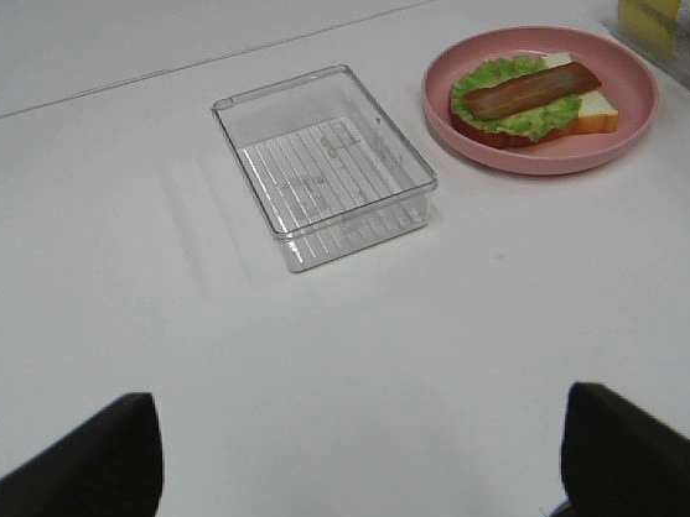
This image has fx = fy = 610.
**How long is the brown-red bacon strip at its longest point? In cm, please. Roughly is fine.**
12cm

